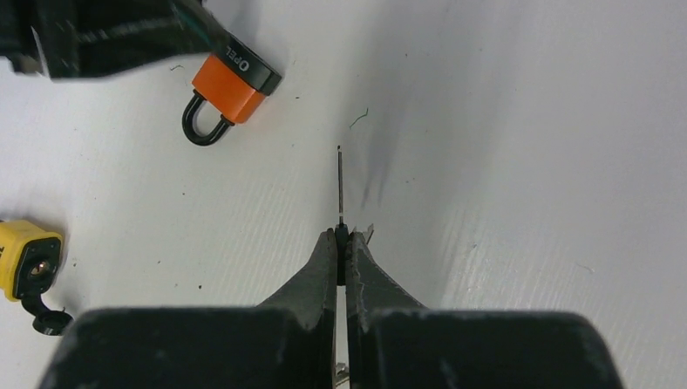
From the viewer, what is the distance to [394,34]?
0.237 meters

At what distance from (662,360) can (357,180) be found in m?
0.201

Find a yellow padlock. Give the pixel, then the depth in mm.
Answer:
(17, 259), 251 mm

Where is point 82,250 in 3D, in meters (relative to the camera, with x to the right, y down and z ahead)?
(-0.192, 0.041, 0.276)

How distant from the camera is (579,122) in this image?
0.710 feet

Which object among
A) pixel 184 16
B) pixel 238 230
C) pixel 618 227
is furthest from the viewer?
pixel 238 230

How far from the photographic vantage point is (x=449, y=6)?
231 millimetres

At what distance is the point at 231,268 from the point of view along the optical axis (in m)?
0.255

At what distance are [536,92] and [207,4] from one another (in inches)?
8.78

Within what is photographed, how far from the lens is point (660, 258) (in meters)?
0.208

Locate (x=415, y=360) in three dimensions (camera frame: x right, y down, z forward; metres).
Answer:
(0.006, 0.014, 0.031)

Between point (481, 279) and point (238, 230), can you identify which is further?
point (238, 230)

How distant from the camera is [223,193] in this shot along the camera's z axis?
25.6 cm

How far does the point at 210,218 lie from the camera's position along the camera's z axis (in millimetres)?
258

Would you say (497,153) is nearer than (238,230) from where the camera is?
Yes

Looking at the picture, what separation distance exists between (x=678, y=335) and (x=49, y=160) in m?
0.427

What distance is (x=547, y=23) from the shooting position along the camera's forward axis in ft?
0.723

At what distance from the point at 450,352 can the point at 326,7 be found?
25.3 cm
